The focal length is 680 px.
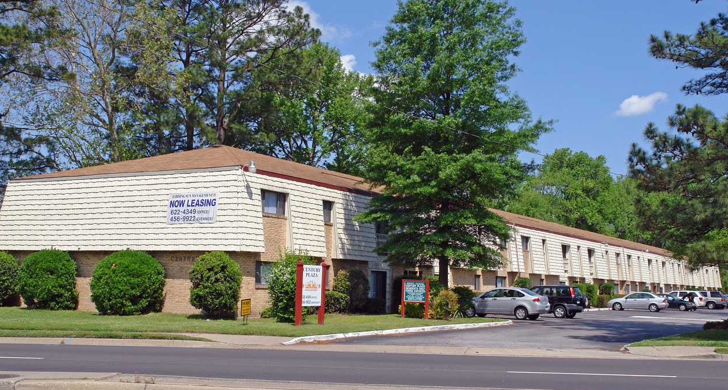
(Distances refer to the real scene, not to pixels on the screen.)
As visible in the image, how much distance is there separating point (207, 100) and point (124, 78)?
7.81 meters

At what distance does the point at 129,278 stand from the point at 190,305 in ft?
8.10

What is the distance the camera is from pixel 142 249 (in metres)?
26.1

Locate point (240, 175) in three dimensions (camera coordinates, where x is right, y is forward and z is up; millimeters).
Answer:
(-4508, 24906, 708)

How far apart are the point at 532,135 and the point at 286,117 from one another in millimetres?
26756

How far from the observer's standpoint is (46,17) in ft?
117

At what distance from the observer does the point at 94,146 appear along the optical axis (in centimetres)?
4063

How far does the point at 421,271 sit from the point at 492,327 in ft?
27.8

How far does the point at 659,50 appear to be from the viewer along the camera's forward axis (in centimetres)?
2058

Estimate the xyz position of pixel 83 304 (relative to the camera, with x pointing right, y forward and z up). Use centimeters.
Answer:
(-1129, 2742, -438)

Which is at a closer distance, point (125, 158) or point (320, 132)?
point (125, 158)

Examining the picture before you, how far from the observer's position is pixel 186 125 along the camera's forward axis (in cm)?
4584

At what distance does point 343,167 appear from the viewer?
174 feet

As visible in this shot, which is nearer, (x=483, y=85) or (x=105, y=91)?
(x=483, y=85)

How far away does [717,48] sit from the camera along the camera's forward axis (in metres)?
20.0

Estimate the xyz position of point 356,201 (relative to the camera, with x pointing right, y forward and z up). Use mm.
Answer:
(-332, 31391, -279)

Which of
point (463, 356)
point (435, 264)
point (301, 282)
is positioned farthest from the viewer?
point (435, 264)

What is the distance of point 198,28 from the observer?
4484cm

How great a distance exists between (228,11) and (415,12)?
2165cm

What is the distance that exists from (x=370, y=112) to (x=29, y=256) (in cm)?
1532

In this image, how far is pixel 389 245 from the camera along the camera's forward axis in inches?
1145

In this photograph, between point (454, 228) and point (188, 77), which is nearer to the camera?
point (454, 228)

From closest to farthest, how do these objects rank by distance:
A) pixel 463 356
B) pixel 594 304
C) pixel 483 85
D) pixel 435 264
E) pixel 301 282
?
pixel 463 356 → pixel 301 282 → pixel 483 85 → pixel 435 264 → pixel 594 304
